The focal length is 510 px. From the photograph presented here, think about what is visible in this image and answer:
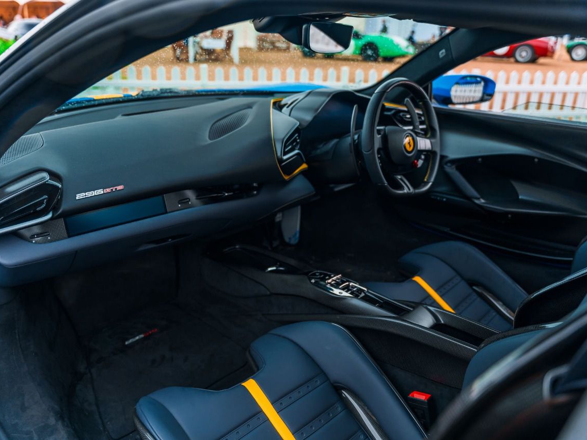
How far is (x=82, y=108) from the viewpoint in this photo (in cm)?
213

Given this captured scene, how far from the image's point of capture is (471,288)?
208 cm

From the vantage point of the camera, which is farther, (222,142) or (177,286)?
(177,286)

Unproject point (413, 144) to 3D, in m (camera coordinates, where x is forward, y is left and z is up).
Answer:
(2.15, -0.50, 0.32)

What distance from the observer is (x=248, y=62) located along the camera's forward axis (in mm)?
4774

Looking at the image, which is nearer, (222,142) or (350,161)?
(222,142)

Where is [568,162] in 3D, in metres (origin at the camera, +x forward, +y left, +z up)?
(2.25, -1.19, 0.25)

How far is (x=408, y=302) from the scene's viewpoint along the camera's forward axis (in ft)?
6.00

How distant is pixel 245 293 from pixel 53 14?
164 centimetres

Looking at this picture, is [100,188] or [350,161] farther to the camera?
[350,161]

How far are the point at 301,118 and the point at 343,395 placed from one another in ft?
4.31

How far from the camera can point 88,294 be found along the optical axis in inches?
87.9

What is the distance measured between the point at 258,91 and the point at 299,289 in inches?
47.3

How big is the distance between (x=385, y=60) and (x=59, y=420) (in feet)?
13.8

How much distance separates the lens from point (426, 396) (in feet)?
4.68

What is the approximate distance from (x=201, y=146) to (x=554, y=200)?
1.55 metres

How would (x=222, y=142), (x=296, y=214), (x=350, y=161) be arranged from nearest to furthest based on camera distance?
(x=222, y=142), (x=350, y=161), (x=296, y=214)

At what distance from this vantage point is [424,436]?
1350 mm

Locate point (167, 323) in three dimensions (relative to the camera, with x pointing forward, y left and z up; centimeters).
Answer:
(239, 59, -48)

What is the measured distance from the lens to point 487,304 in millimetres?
2059

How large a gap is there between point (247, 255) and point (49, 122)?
1.04 metres

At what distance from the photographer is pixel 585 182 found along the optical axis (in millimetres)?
2213

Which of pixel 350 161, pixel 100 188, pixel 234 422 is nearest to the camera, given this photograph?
pixel 234 422
